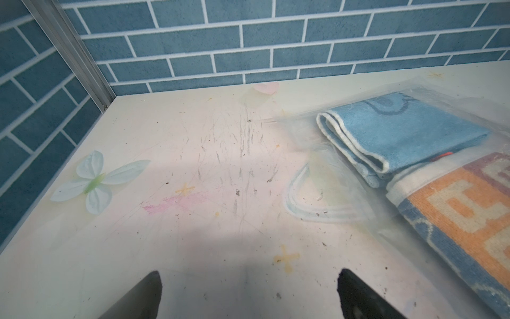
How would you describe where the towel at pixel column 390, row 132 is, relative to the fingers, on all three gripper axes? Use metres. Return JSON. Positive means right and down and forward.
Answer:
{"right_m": 0.172, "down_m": -0.029, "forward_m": 0.151}
